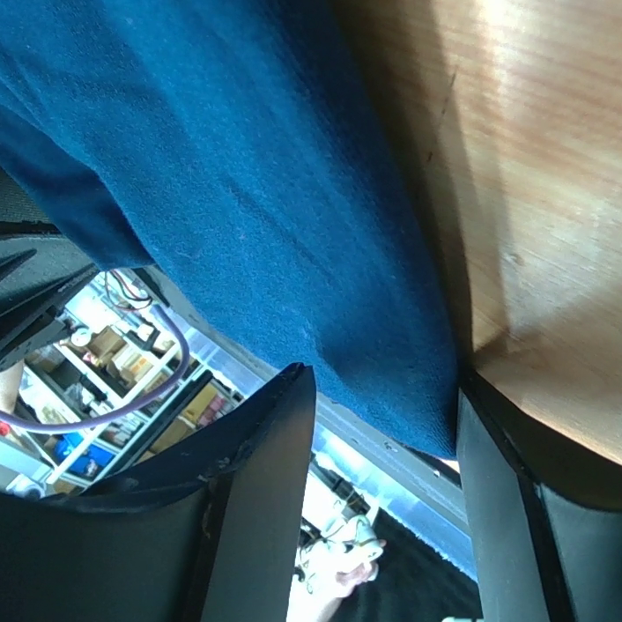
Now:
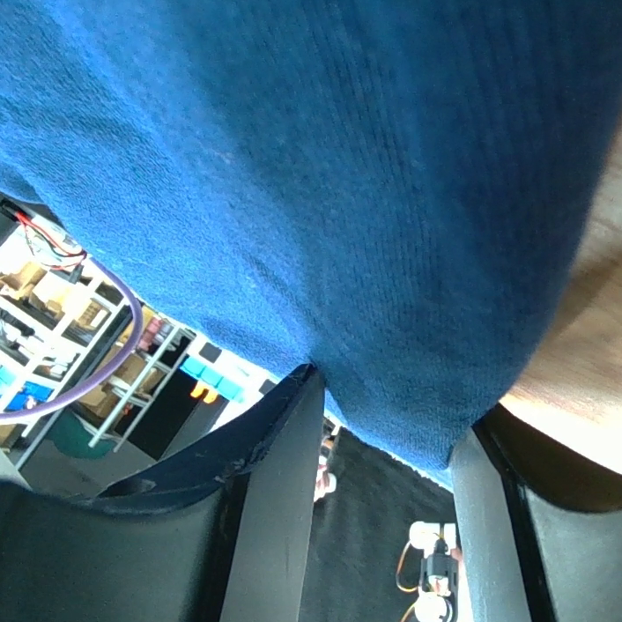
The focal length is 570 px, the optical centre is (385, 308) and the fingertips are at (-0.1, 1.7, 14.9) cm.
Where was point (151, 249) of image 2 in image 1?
[191, 238]
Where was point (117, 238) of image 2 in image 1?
[165, 227]
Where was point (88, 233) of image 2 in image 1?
[143, 224]
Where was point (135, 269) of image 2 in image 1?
[185, 269]
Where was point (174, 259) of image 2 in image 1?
[208, 248]
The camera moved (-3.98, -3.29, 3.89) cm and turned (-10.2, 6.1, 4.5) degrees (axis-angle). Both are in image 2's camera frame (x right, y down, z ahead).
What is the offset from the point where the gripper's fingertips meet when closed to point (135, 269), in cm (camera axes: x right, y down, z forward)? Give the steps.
In image 1: (185, 269)
Lens distortion: small
Without the rotation = (185, 269) rotated by (10.2, -6.1, -4.5) degrees = (100, 180)
Parallax in y = 180 − 269 = -89 px
Pixels from centre = 180 − 308 = -128 px
Depth = (focal length × move down − pixels from centre × move ahead) ÷ parallax = (570 × (-3.29) − (-128) × 3.89) ÷ (-89) = (-1875.3 − (-497.92)) ÷ (-89) = -1377.38 ÷ (-89) = 15.5 cm
Right of the camera = (x − centre x) × depth ÷ focal length = (135 − 385) × 15.5 ÷ 570 = -6.8 cm
Down from the camera = (y − centre y) × depth ÷ focal length = (269 − 308) × 15.5 ÷ 570 = -1.1 cm
From the fingertips = (right, down, depth) − fingertips = (-6.8, -1.1, 15.5) − (-0.1, 1.7, 14.9) = (-6.7, -2.8, 0.6) cm
Is that point where the fingertips would close? no
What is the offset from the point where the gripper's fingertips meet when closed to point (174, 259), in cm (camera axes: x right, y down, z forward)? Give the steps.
In image 1: (208, 248)
Lens distortion: small
Without the rotation = (208, 248) rotated by (10.2, -6.1, -4.5) degrees = (123, 155)
Parallax in y = 155 − 259 = -104 px
Pixels from centre = 155 − 308 = -153 px
Depth = (focal length × move down − pixels from centre × move ahead) ÷ parallax = (570 × (-3.29) − (-153) × 3.89) ÷ (-104) = (-1875.3 − (-595.17)) ÷ (-104) = -1280.13 ÷ (-104) = 12.3 cm
Right of the camera = (x − centre x) × depth ÷ focal length = (174 − 385) × 12.3 ÷ 570 = -4.6 cm
Down from the camera = (y − centre y) × depth ÷ focal length = (259 − 308) × 12.3 ÷ 570 = -1.1 cm
From the fingertips = (right, down, depth) − fingertips = (-4.6, -1.1, 12.3) − (-0.1, 1.7, 14.9) = (-4.5, -2.8, -2.6) cm
Is that point where the fingertips would close? no
